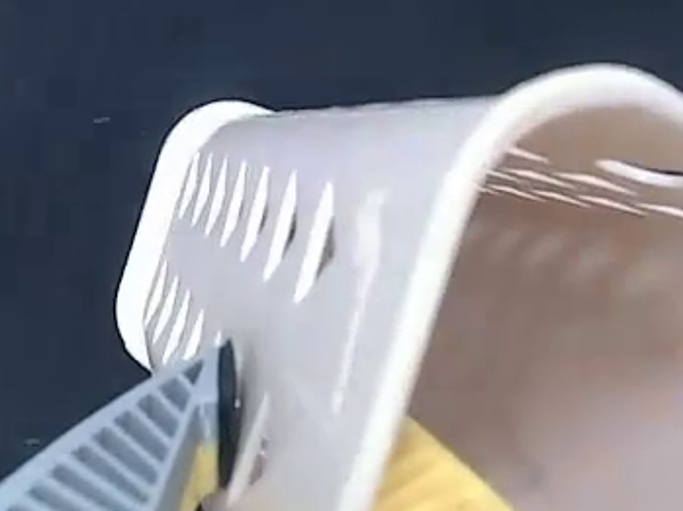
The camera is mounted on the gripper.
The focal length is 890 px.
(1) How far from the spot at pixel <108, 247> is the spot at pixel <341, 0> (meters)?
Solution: about 0.103 meters
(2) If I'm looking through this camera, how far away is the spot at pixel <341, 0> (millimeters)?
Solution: about 272 millimeters
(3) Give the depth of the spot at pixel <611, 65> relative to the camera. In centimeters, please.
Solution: about 30.2 centimeters
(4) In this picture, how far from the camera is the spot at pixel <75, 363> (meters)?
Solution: about 0.245 meters
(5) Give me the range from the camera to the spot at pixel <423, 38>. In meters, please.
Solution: about 0.281 meters
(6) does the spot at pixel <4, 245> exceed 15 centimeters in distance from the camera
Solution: yes
